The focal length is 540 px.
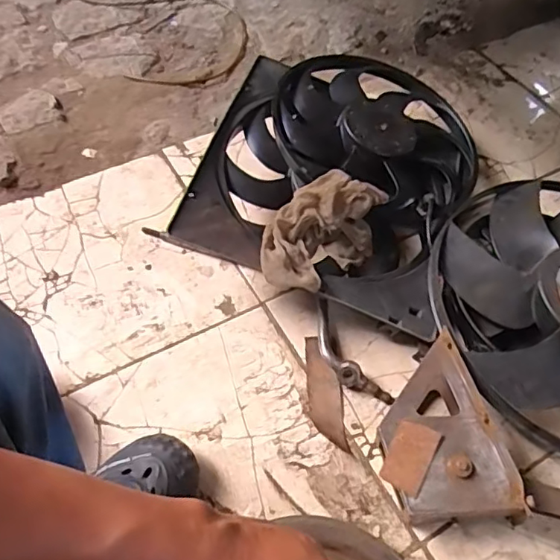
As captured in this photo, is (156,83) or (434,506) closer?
(434,506)

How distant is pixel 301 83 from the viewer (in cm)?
95.3

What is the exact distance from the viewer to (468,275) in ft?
2.610

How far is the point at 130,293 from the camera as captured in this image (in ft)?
2.783

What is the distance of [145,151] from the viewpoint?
102.3 cm

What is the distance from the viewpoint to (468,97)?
113.6 centimetres

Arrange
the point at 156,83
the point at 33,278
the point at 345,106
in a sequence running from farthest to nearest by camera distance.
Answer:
the point at 156,83, the point at 345,106, the point at 33,278

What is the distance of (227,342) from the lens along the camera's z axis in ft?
2.683

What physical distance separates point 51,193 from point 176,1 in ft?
2.019

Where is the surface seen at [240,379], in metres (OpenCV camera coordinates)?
(-0.058, 0.144, 0.788)

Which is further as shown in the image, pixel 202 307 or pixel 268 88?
pixel 268 88

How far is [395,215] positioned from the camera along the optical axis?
90.9 centimetres

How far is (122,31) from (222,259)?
0.653 metres

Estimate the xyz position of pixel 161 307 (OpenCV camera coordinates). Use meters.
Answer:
(-0.184, 0.043, 0.841)

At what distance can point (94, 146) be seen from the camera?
1.010 m

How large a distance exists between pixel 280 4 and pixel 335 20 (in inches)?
5.57

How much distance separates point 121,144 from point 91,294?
335 mm

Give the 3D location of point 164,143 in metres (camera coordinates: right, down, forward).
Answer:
(-0.220, -0.260, 1.034)

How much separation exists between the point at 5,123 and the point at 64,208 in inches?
8.36

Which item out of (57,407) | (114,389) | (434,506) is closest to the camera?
(57,407)

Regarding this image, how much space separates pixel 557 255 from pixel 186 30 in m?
0.928

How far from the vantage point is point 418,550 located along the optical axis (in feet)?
2.205

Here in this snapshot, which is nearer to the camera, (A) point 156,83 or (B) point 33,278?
(B) point 33,278
